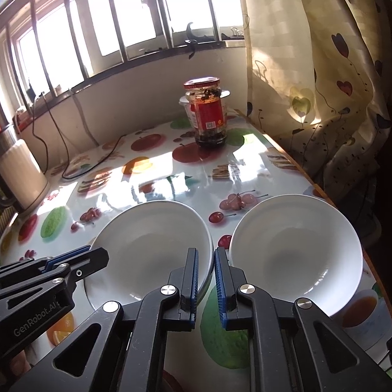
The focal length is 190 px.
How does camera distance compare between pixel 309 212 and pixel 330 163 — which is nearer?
pixel 309 212

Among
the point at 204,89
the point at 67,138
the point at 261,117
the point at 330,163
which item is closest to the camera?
the point at 204,89

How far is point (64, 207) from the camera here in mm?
322

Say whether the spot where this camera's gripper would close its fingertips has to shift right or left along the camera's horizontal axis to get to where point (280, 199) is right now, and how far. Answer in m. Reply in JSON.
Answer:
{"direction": "right", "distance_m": 0.068}

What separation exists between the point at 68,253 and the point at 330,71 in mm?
634

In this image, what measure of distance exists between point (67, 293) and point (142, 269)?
0.08 meters

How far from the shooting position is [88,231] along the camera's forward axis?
257 millimetres

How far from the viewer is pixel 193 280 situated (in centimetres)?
8.4

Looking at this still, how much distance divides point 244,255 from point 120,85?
1.858 feet

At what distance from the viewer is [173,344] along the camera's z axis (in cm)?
13.0

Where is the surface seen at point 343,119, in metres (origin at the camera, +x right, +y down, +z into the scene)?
(0.374, -0.203, 0.331)

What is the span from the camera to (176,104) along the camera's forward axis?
518 millimetres

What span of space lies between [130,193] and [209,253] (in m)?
0.23

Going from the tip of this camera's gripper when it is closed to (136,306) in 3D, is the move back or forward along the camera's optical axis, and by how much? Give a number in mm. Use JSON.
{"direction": "back", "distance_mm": 60}

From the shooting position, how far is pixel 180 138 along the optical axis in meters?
0.42

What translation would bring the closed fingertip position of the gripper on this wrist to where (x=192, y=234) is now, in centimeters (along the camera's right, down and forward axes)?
(-0.9, -1.3, 1.3)

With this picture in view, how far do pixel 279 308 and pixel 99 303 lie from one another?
13.1cm

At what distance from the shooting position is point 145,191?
0.972 ft

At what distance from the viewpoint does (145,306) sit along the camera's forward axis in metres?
0.06

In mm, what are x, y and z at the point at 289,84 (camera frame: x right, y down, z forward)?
(215, -264, 336)

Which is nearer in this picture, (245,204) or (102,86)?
(245,204)

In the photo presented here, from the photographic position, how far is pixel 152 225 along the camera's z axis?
0.16 meters

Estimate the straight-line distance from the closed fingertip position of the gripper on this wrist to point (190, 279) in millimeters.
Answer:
45

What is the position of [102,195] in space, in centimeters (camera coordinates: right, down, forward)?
(-17.6, -0.4, 31.9)

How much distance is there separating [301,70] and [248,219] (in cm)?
38.1

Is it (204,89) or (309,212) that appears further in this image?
(204,89)

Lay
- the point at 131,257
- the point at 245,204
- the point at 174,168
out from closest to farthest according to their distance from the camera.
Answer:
the point at 131,257 < the point at 245,204 < the point at 174,168
